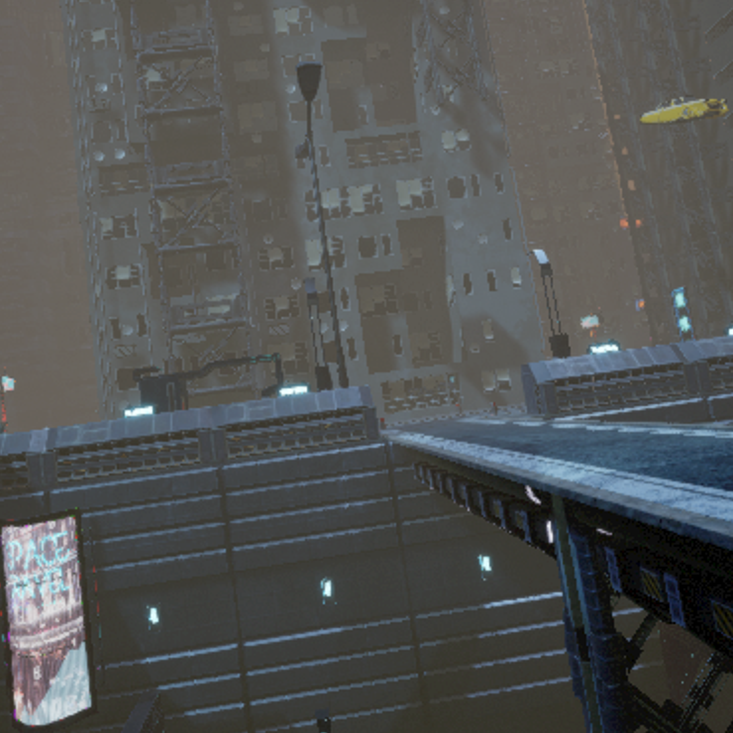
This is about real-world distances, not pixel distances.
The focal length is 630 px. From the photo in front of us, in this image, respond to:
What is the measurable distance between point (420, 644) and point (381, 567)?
289cm

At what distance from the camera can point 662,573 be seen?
7743 mm

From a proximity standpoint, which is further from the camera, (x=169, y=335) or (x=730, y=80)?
(x=730, y=80)

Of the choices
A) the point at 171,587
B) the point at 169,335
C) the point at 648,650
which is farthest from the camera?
the point at 169,335

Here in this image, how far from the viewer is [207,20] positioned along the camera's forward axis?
34.8 m

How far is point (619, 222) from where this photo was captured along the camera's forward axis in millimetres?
66601

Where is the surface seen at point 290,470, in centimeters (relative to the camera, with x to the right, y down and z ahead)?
(-278, 363, 2250)

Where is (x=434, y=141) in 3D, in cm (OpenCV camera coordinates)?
(409, -1398, 3892)

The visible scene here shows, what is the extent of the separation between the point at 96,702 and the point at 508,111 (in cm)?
6357

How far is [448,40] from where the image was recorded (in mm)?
39560

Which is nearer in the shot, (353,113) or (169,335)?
(169,335)

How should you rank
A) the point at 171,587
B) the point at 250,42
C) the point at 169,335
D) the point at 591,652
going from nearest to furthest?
the point at 591,652
the point at 171,587
the point at 169,335
the point at 250,42

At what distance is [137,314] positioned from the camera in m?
36.1

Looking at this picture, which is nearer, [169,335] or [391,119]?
[169,335]

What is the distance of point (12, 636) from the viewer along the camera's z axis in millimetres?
21232

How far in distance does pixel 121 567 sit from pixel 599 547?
57.6ft

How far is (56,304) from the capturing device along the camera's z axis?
6690cm

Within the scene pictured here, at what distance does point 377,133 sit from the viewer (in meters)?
38.5

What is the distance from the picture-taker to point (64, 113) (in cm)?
6754

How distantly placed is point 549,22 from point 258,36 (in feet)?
140

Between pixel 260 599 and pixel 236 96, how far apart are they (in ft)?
96.4

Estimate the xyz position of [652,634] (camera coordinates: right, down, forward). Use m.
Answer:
(9.98, 9.41, 23.69)

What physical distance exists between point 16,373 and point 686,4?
66216 mm
